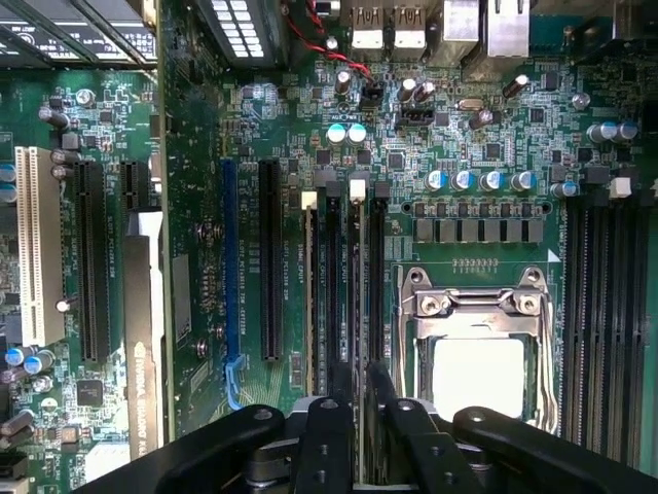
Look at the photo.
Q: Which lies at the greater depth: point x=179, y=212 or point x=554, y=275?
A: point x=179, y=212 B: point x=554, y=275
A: B
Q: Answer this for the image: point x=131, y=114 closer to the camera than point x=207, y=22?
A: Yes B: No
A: B
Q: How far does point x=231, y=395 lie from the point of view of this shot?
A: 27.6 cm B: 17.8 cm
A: B
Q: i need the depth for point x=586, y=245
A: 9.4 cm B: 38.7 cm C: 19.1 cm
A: C
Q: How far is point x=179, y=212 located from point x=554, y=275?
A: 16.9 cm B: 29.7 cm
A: A
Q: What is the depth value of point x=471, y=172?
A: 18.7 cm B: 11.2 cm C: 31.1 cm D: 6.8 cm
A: A
